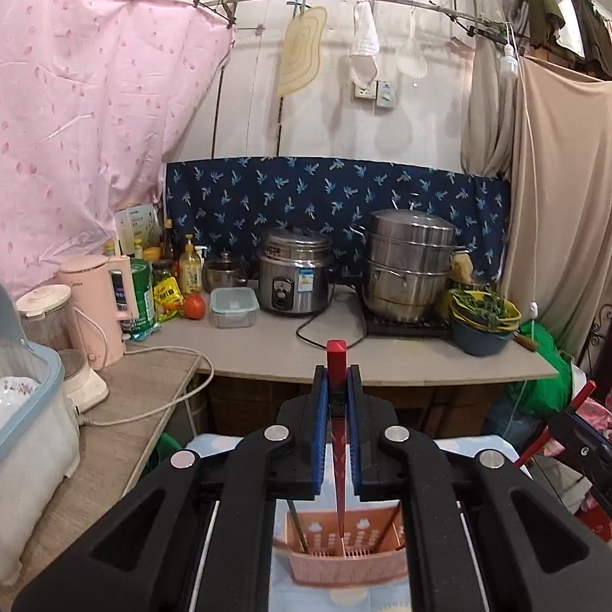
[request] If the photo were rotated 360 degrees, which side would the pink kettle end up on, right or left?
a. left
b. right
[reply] a. left
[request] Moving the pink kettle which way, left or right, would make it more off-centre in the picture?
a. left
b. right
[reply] a. left
